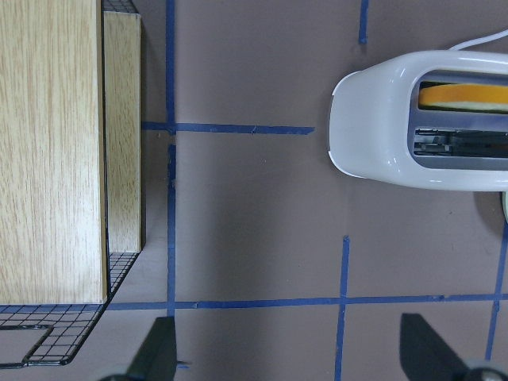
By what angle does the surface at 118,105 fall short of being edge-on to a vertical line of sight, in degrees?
87 deg
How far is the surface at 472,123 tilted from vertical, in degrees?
84 deg
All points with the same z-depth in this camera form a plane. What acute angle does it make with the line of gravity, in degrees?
80 deg
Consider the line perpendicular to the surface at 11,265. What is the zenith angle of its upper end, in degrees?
3 deg
